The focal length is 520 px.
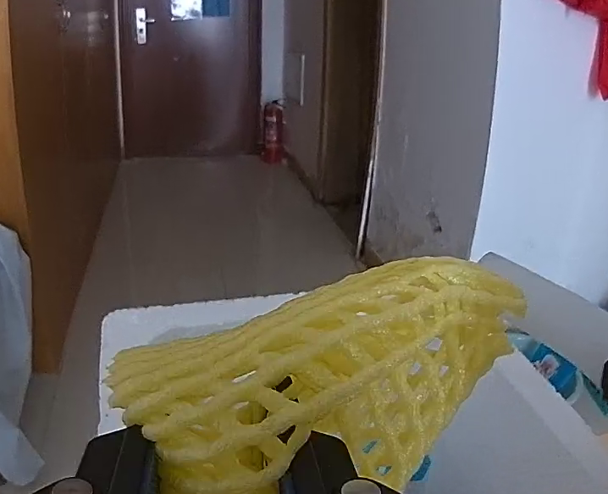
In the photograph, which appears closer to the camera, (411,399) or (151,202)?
(411,399)

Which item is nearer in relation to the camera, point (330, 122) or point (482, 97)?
point (482, 97)

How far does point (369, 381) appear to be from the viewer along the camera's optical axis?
4.09 inches

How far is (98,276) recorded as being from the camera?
206.9 centimetres

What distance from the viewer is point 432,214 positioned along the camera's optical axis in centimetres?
174.0

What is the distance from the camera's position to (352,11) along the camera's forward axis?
2.509 m

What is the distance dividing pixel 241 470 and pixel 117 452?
2.2 centimetres

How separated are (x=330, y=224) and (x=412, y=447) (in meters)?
2.647

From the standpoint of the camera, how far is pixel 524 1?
48.31 inches

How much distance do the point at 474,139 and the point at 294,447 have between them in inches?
58.63

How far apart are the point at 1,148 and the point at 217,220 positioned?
5.135 feet

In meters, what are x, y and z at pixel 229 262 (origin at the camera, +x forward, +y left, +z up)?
(2.277, 0.325, -0.067)

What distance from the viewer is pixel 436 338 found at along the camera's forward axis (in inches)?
4.74

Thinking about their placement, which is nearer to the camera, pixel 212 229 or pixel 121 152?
pixel 212 229

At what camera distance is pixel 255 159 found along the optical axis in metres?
3.783

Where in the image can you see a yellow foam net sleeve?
(329, 355)

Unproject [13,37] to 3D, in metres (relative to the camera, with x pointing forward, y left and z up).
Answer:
(1.101, 0.719, 0.547)

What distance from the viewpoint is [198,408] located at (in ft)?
0.278
